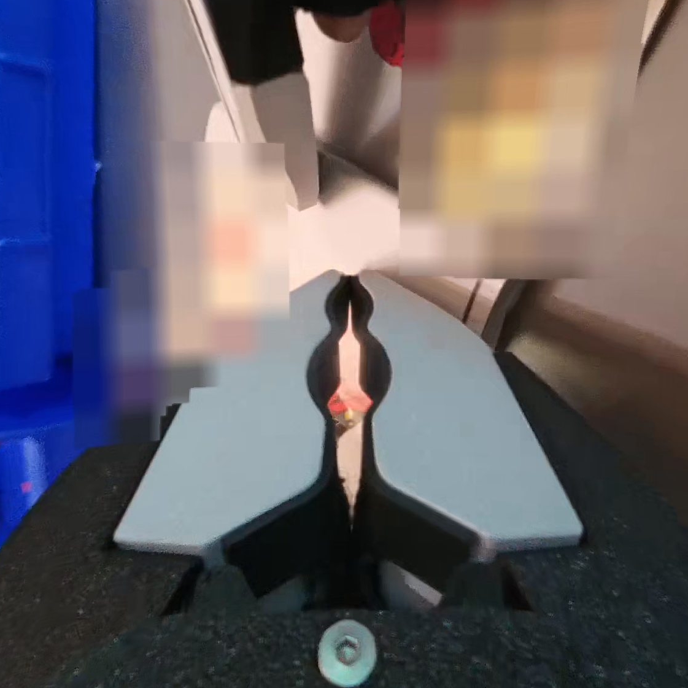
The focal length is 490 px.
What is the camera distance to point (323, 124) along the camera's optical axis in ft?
0.49

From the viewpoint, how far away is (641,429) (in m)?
0.11

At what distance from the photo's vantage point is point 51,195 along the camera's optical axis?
0.22 meters

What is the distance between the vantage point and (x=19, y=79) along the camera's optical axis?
7.95 inches

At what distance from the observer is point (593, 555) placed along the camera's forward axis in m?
0.06

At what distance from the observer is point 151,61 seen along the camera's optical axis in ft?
0.69

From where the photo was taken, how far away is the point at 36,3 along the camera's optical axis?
0.659ft

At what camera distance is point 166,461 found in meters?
0.08

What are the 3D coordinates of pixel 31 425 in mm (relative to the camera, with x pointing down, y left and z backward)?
(33, 134, -216)

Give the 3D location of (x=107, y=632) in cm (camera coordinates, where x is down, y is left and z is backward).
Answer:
(3.2, 2.6, -5.8)

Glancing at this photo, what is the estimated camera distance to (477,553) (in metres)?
0.07

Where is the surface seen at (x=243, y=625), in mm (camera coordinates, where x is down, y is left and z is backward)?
(29, 11, -54)
